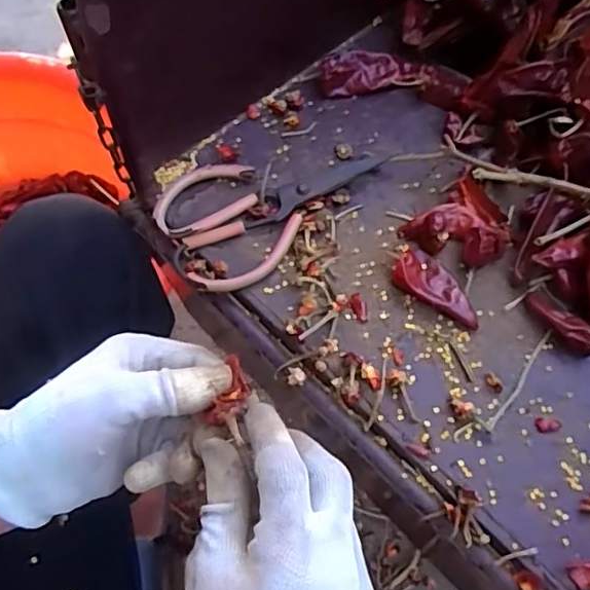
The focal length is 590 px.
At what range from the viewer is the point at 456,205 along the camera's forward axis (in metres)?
0.462

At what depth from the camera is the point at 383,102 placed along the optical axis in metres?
0.534

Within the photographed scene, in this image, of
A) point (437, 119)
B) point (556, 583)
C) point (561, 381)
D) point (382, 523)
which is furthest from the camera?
point (382, 523)

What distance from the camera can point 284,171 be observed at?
505 mm

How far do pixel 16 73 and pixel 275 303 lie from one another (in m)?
0.664

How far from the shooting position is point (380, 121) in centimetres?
52.4

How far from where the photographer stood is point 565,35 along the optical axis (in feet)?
1.516

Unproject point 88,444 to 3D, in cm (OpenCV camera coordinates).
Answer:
(-10.0, 7.3, 28.7)

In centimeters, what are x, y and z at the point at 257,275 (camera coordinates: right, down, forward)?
(-2.8, -1.4, 44.4)

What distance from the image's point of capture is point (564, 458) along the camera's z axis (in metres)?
0.388

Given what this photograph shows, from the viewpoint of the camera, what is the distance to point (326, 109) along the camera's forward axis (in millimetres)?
530

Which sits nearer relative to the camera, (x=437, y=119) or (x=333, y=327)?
(x=333, y=327)

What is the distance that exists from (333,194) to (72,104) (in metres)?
0.588

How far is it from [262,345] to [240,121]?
0.696ft

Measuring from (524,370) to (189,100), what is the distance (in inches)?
14.13

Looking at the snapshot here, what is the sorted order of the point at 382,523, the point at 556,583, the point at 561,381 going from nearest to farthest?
the point at 556,583, the point at 561,381, the point at 382,523

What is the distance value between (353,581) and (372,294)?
0.228 metres

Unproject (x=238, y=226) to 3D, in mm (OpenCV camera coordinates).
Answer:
(-44, -53, 461)

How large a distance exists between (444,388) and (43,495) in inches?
10.22

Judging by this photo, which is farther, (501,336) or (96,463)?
(501,336)

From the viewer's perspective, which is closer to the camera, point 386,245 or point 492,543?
point 492,543

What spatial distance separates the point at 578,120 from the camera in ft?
1.504

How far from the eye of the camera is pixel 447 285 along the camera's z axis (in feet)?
1.431
